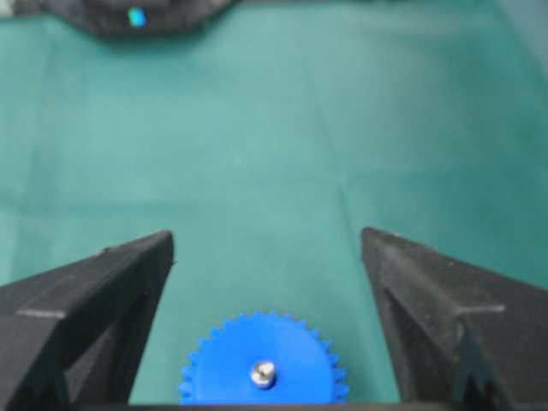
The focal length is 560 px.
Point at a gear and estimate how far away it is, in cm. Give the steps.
Location: (265, 359)
Edge pixels: (190, 358), (338, 358)
Size in the image = 338 − 190 = 148 px
Physical size ≈ 7.9 cm
Depth = focal length × physical size / size in the image = 560 × 7.9 / 148 = 29.9 cm
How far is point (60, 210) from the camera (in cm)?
37.1
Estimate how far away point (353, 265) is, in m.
0.355
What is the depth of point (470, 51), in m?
0.460
